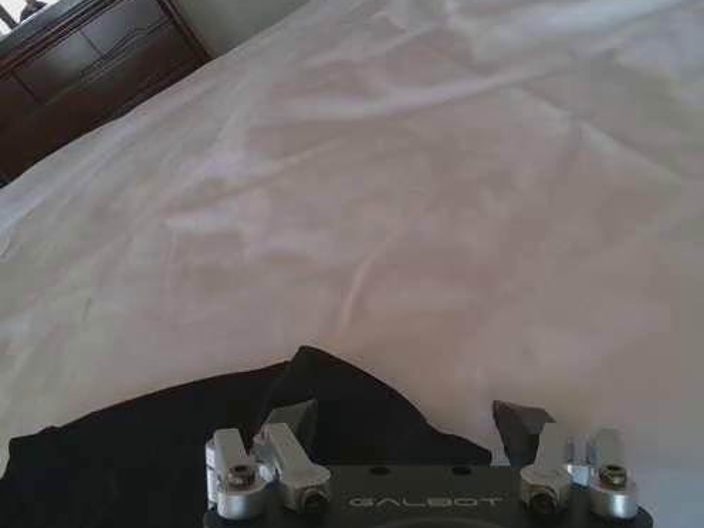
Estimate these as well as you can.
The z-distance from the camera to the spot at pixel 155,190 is 70 cm.
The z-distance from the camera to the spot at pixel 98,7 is 249 cm.
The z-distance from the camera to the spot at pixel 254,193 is 52 cm.
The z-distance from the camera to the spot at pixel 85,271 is 61 cm.
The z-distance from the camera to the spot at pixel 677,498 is 19 cm.
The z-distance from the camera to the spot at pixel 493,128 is 41 cm.
